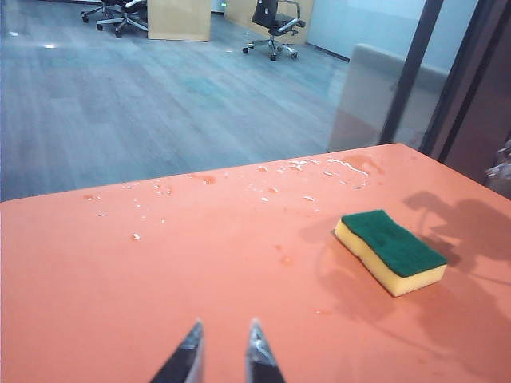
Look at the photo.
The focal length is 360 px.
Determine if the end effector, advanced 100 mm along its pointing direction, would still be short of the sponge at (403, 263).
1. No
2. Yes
2
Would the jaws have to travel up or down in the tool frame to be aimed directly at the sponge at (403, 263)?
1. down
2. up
1
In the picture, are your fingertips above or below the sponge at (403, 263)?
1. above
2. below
2
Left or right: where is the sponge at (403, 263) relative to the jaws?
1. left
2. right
2
